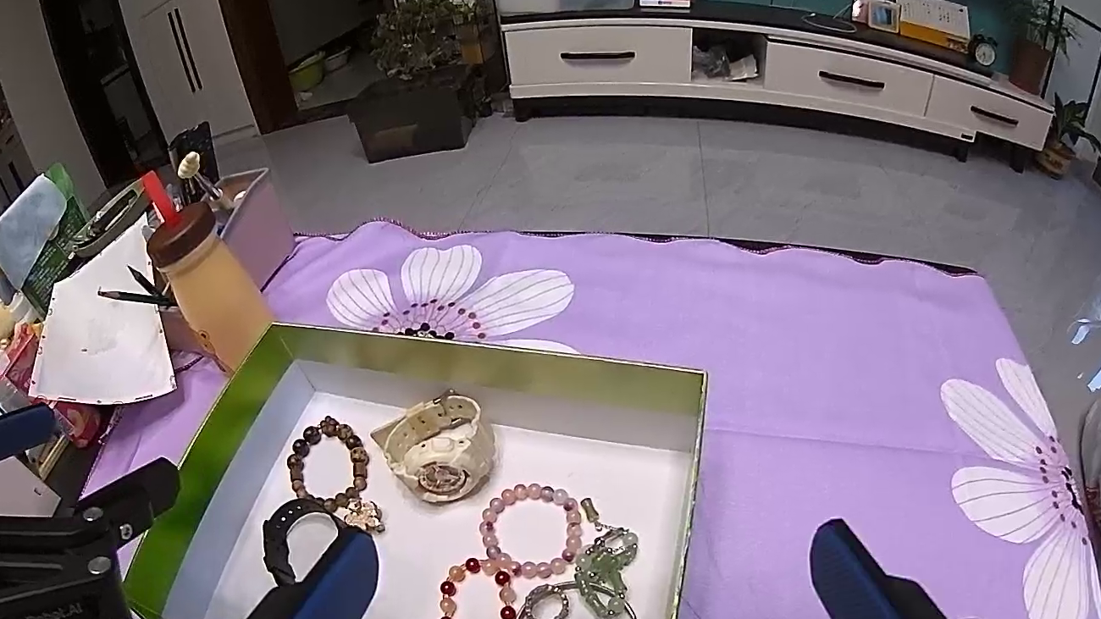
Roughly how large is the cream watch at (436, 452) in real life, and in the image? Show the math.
Real size: about 5.9 cm
Edge pixels: (396, 475), (489, 423)
Size in the image = sqrt((489 - 396)^2 + (475 - 423)^2) = 107 px
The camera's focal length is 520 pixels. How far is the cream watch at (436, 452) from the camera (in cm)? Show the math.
Distance = focal length * real size / size in the image = 520 * 5.9 / 107 = 28.7 cm
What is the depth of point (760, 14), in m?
1.34
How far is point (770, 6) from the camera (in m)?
1.44
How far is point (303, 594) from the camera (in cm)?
7.7
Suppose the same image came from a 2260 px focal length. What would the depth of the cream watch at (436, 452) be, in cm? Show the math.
Distance = focal length * real size / size in the image = 2260 * 5.9 / 107 = 124.6 cm
